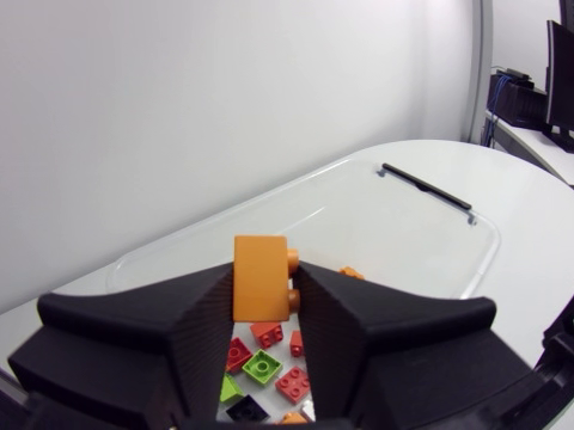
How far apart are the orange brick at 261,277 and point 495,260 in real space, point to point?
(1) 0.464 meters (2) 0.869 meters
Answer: (1) 0.464 meters
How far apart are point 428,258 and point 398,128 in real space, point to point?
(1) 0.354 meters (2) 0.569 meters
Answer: (2) 0.569 meters
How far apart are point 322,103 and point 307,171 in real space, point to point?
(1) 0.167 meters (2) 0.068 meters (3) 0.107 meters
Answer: (1) 0.167 meters
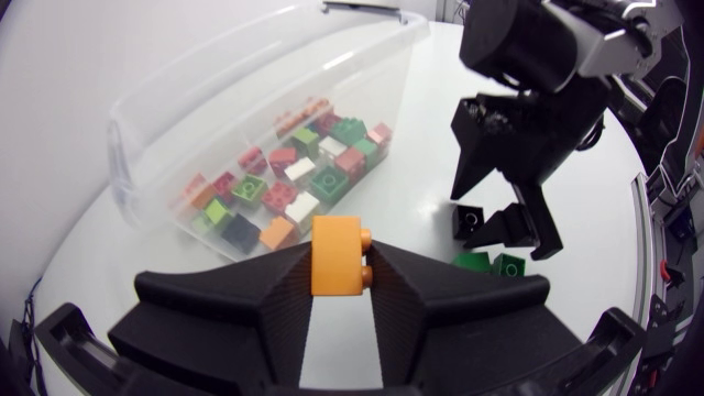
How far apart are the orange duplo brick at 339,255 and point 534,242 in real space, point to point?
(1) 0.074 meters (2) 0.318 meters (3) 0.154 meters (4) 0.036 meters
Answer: (3) 0.154 meters
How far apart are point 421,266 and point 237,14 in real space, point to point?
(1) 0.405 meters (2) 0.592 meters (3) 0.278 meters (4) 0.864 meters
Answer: (2) 0.592 meters
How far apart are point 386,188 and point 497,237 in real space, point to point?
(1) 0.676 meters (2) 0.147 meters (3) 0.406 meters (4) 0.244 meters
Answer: (2) 0.147 meters
